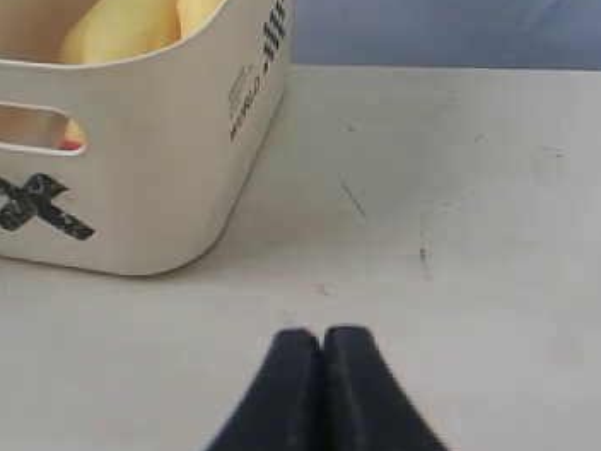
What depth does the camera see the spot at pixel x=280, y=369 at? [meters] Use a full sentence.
Seen from the camera, the spot at pixel x=280, y=369 lies at a depth of 0.103 m.
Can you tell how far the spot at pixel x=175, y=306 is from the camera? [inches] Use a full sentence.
The spot at pixel x=175, y=306 appears at a camera distance of 17.2 in.
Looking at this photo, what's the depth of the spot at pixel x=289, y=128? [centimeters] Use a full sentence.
In this image, the depth of the spot at pixel x=289, y=128 is roughly 53.9 cm.
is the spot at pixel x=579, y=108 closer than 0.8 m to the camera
Yes.
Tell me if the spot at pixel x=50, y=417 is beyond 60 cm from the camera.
No.
